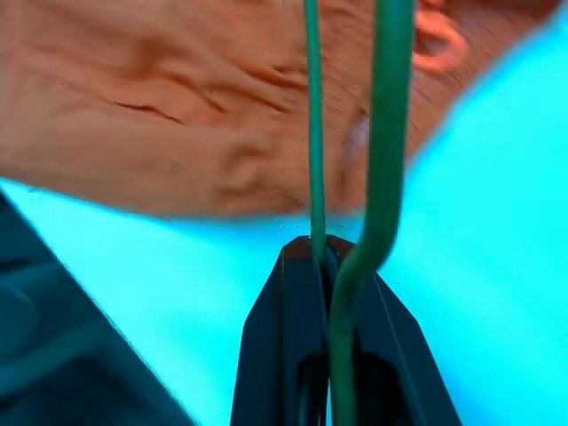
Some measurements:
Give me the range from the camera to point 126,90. Close to 16.4 centimeters.
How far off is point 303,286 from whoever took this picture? Roughly 6.9 centimeters.
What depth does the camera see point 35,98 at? Its depth is about 16.2 centimeters.
